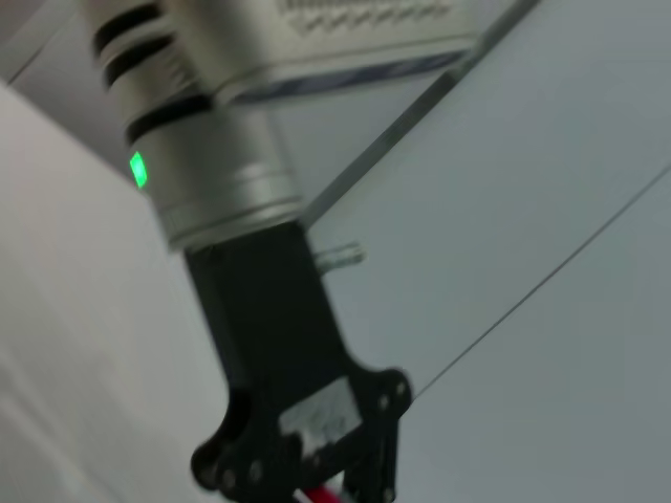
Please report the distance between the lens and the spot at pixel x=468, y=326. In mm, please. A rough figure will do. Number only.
674
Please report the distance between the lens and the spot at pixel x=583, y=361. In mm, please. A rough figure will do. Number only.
603
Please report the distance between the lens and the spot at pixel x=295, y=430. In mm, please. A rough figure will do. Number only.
235
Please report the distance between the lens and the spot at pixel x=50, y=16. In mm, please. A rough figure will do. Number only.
709
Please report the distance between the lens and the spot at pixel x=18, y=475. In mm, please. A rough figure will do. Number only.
307
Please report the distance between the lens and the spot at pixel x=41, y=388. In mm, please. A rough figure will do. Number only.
363
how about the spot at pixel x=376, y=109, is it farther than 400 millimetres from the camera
Yes.
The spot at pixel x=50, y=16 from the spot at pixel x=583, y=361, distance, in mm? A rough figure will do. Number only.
668
